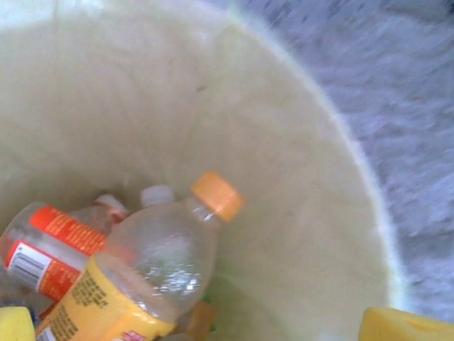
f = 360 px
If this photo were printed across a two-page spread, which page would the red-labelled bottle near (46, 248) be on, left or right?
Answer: left
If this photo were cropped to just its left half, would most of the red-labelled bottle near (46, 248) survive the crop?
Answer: yes
